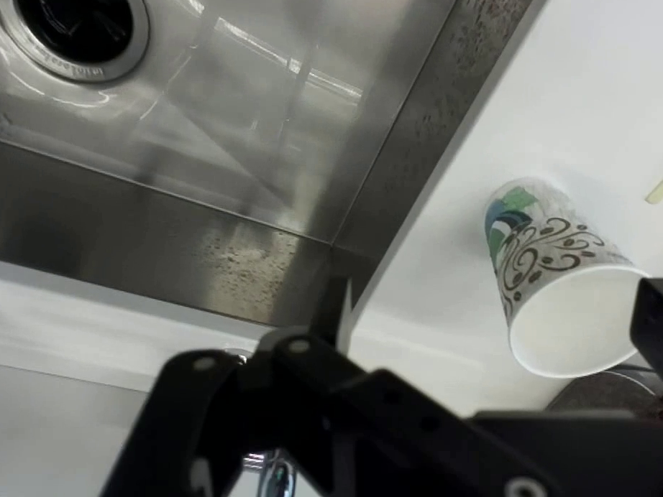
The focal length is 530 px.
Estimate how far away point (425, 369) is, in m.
0.48
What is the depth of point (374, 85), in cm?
50.1
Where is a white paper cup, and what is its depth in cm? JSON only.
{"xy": [567, 279], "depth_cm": 26.9}
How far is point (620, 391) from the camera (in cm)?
45.9
